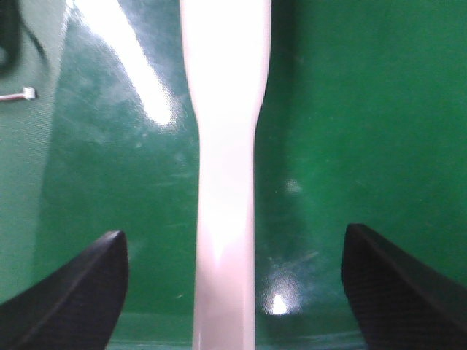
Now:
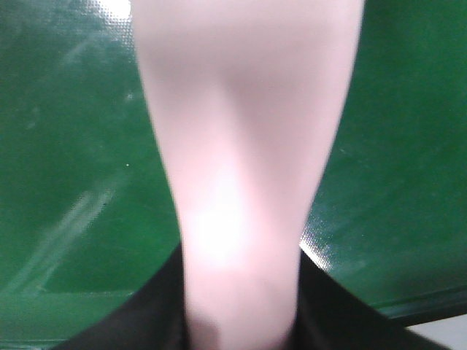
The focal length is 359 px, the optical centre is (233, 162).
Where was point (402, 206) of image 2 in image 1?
[406, 237]
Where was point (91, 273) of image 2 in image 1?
[146, 279]
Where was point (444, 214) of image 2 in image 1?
[441, 245]
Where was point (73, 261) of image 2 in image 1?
[134, 266]
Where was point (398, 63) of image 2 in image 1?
[396, 121]
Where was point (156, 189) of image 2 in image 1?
hidden
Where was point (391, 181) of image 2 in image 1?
[396, 214]
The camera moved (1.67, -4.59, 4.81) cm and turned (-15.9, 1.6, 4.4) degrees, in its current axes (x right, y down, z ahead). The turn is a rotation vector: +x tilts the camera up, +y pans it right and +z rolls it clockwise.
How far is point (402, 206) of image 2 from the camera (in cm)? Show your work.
Match in image 1: (406, 237)
Lens distortion: small
With the camera's turn undone = (406, 237) rotated by (15.9, -1.6, -4.4) degrees = (393, 123)
Shift in y = 123 - 206 = -83 px
Pixels from centre = 123 - 162 = -39 px
Depth = (focal length × move down - pixels from centre × move ahead) / shift = (359 × (-4.59) - (-39) × 4.81) / (-83) = (-1647.81 - (-187.59)) / (-83) = -1460.22 / (-83) = 17.6 cm
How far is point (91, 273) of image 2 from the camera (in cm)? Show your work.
Match in image 1: (146, 279)
Lens distortion: small
With the camera's turn undone = (146, 279) rotated by (15.9, -1.6, -4.4) degrees = (145, 182)
Shift in y = 182 - 273 = -91 px
Pixels from centre = 182 - 162 = 20 px
Depth = (focal length × move down - pixels from centre × move ahead) / shift = (359 × (-4.59) - 20 × 4.81) / (-91) = (-1647.81 - 96.2) / (-91) = -1744.01 / (-91) = 19.2 cm
